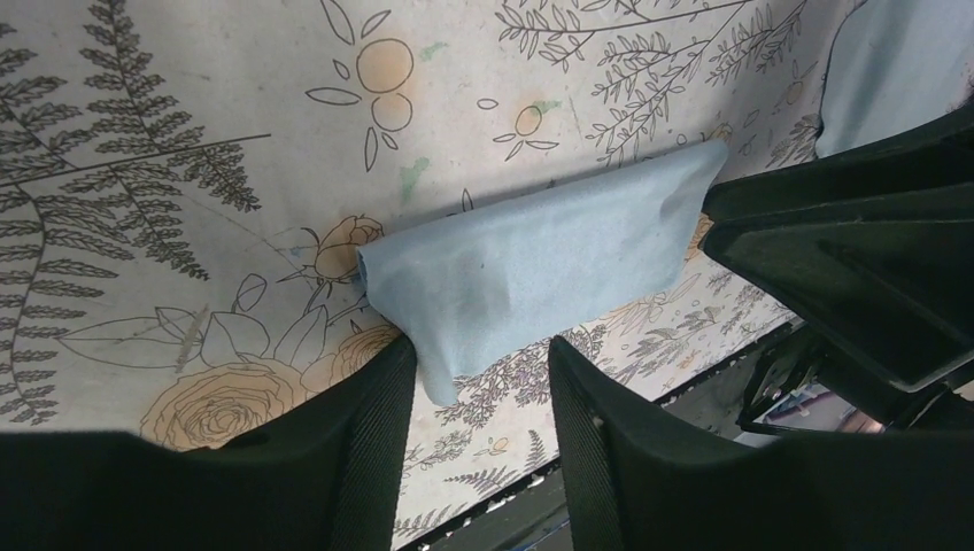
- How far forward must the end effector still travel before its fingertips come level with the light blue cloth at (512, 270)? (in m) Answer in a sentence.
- Measured along the approach axis, the fingertips are short of the light blue cloth at (512, 270) by 0.021 m.
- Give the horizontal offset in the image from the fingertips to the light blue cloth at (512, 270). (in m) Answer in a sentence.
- The side-to-side move that centers the gripper on the light blue cloth at (512, 270) is 0.009 m to the right.
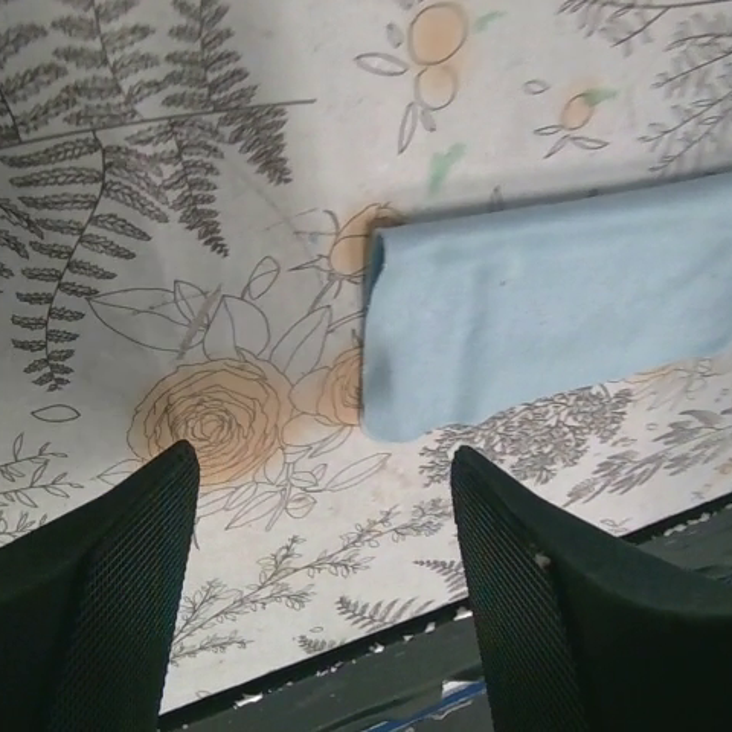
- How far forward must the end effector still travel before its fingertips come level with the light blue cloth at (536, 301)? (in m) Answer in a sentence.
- Measured along the approach axis, the fingertips are short of the light blue cloth at (536, 301) by 0.046 m.
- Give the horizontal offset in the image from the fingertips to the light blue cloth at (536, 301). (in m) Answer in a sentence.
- The side-to-side move that centers the gripper on the light blue cloth at (536, 301) is 0.056 m to the right.
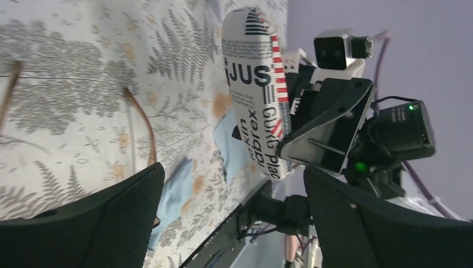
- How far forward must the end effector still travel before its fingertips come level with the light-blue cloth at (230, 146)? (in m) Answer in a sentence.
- Measured along the approach axis, the fingertips are short of the light-blue cloth at (230, 146) by 0.208 m.
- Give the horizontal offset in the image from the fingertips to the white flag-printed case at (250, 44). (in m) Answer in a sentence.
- The side-to-side move that centers the gripper on the white flag-printed case at (250, 44) is 0.011 m to the right.
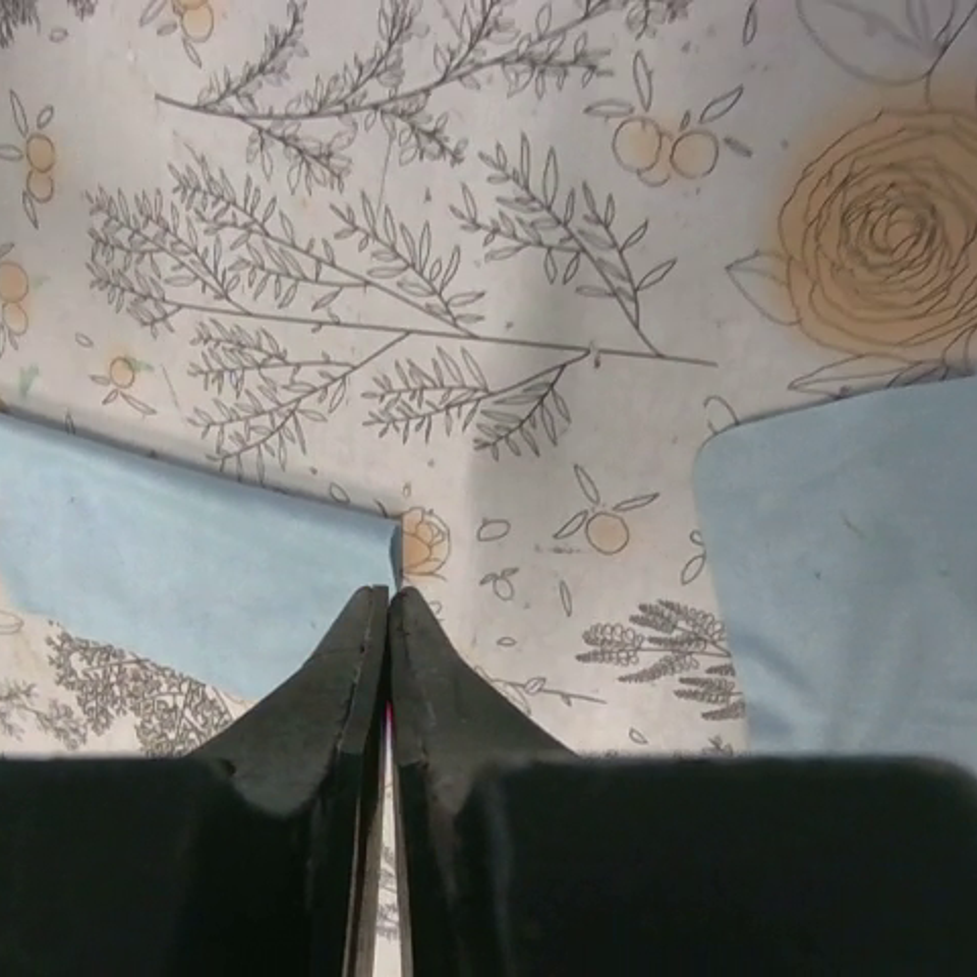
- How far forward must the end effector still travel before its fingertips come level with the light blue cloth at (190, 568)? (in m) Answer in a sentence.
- Measured along the approach axis, the fingertips are short of the light blue cloth at (190, 568) by 0.057 m.
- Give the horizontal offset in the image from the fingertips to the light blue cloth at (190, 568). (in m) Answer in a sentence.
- The side-to-side move that centers the gripper on the light blue cloth at (190, 568) is 0.054 m to the left.
